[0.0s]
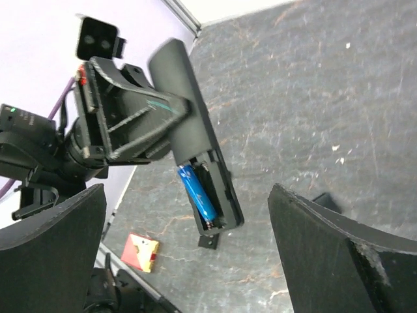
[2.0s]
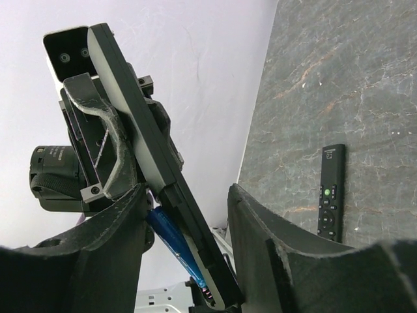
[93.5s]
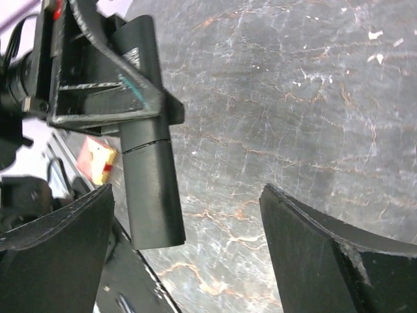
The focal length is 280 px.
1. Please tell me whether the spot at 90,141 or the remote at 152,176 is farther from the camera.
The spot at 90,141
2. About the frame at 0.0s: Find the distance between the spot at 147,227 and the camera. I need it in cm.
65.0cm
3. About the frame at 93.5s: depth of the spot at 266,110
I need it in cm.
31.9cm
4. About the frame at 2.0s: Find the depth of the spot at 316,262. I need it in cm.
4.5cm
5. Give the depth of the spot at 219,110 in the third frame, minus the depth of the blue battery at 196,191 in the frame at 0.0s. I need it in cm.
16.1cm
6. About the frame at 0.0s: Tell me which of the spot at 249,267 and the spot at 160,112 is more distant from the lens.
The spot at 249,267
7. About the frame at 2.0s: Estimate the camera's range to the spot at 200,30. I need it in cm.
74.1cm
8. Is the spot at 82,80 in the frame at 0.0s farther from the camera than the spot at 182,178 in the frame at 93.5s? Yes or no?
No
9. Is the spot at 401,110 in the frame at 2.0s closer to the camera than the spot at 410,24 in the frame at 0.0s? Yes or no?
Yes
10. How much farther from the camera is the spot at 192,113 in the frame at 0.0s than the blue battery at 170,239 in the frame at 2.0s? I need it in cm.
7.4cm
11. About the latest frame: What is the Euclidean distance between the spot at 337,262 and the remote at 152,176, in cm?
11.6cm
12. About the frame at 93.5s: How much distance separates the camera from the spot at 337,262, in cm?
7.4cm
